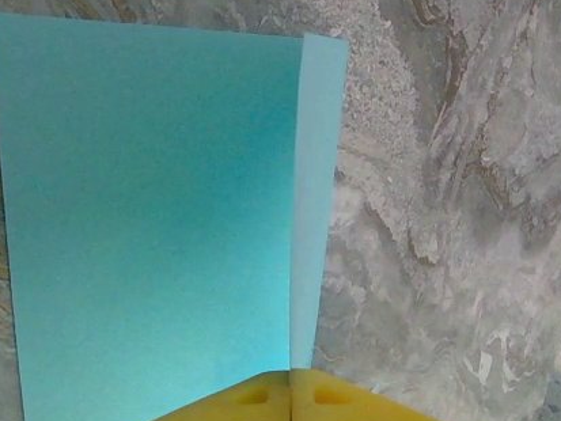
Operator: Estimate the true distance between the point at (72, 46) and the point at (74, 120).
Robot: 1.4 cm
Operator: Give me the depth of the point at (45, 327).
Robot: 11.2 cm
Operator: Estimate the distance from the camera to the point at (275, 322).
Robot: 13.7 cm
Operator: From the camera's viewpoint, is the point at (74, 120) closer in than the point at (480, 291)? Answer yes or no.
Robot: yes
